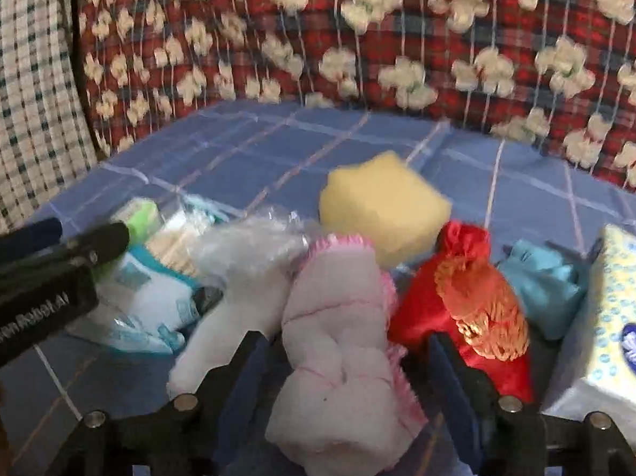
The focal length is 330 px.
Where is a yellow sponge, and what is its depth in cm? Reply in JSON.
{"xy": [378, 199], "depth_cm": 18.7}
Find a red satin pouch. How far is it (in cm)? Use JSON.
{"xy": [459, 295], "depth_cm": 13.5}
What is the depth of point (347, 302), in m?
0.124
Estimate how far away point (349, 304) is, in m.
0.123
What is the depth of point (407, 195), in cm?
19.2
